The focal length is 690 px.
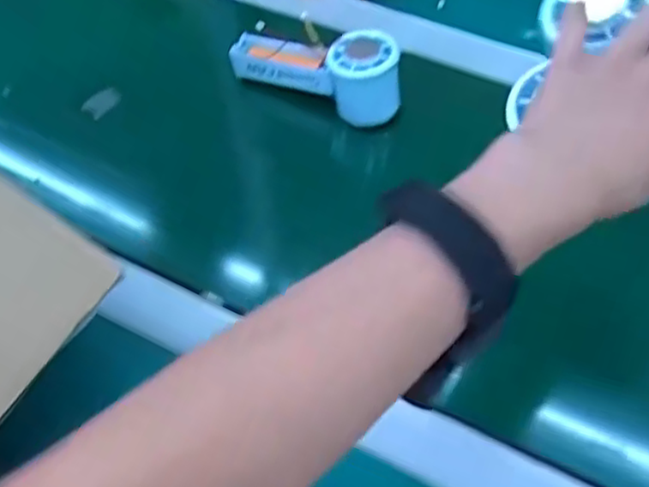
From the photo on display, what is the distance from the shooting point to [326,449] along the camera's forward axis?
0.822 ft

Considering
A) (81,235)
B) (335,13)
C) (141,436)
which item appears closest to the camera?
(141,436)

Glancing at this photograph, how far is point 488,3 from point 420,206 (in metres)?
0.46

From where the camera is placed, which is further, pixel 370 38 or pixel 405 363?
pixel 370 38

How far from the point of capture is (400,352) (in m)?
0.26

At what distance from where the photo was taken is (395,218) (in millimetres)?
280

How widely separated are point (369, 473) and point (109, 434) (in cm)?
29.4

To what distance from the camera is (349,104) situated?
1.905 feet

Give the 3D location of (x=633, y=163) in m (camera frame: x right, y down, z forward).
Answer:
(0.137, -0.036, 0.306)

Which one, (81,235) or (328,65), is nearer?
(81,235)

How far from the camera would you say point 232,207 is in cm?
95.3

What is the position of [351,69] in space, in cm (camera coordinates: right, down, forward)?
(2.2, -13.9, 54.9)

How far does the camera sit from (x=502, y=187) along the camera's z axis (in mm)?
294

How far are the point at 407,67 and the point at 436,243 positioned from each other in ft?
1.10

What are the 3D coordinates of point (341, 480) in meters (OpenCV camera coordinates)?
(0.012, 0.161, 0.469)

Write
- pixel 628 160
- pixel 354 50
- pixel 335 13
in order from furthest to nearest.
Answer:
pixel 335 13, pixel 354 50, pixel 628 160

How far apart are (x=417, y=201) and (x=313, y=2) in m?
0.49

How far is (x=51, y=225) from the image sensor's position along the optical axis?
0.35 meters

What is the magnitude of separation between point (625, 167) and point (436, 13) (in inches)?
16.87

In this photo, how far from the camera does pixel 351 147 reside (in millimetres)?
629

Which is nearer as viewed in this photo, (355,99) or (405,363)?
(405,363)

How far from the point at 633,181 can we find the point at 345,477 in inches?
10.87

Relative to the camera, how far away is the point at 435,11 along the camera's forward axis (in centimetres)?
68.5
